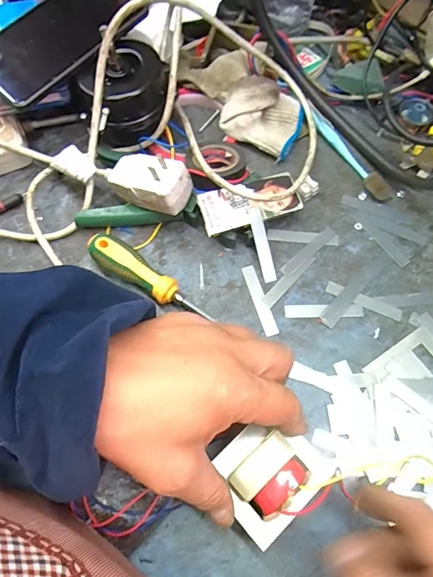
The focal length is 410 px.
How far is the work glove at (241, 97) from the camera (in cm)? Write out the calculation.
Endpoints: (183, 67), (283, 160)
Real size ~ 13.9 cm
Apparent size = sqrt((283 - 183)**2 + (160 - 67)**2) = 137 px
Distance from the camera = focal length * real size / apparent size = 410 * 13.9 / 137 = 41.6 cm
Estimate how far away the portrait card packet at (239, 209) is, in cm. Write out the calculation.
Endpoints: (203, 223), (299, 194)
Real size ~ 8.8 cm
Apparent size = sqrt((299 - 203)**2 + (223 - 194)**2) = 100 px
Distance from the camera = focal length * real size / apparent size = 410 * 8.8 / 100 = 36.1 cm
